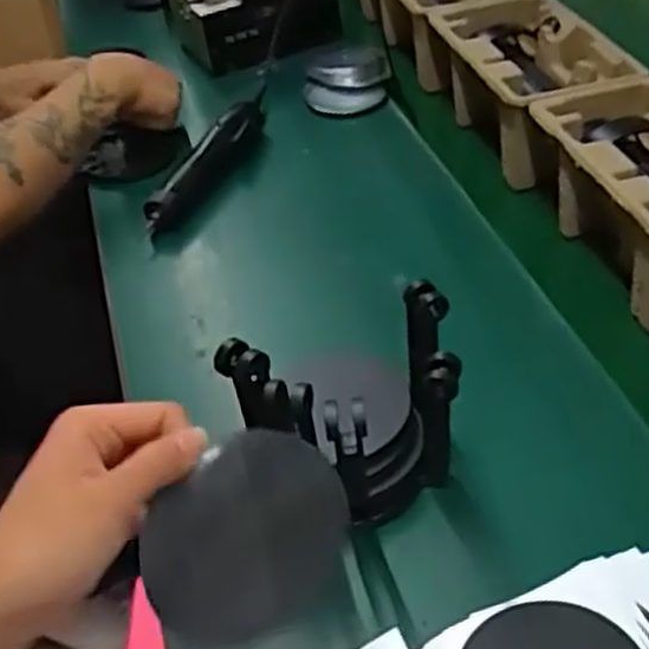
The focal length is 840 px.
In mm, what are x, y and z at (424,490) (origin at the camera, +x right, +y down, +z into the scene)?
(67, 110, 559)

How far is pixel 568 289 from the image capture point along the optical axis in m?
0.751

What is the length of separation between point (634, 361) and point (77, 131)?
1.801 feet

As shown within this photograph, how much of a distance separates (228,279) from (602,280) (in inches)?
13.26

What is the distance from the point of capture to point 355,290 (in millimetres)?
756

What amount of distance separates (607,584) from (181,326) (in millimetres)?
412

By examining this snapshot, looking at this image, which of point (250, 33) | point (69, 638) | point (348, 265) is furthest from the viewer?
point (69, 638)

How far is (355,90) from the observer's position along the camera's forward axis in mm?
958

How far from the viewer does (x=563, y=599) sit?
41.6 cm

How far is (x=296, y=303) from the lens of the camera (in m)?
0.759

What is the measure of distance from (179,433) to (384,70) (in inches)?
29.09

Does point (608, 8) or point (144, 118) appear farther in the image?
point (608, 8)

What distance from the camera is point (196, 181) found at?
0.832 m

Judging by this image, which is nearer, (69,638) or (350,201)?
(350,201)

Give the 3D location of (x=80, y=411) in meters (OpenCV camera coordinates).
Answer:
(-0.105, 0.038, 0.378)

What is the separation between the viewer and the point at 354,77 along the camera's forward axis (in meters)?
0.960

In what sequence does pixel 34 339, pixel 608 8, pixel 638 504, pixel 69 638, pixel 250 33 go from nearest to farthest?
pixel 638 504, pixel 34 339, pixel 250 33, pixel 69 638, pixel 608 8

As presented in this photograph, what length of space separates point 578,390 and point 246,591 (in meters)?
0.327

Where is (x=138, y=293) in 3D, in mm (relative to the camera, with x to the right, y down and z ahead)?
(-162, -28, 757)

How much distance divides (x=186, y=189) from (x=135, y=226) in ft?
0.195

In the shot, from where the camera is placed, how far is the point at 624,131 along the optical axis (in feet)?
2.227

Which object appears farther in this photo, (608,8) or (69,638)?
(608,8)

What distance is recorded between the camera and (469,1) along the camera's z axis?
0.909 meters
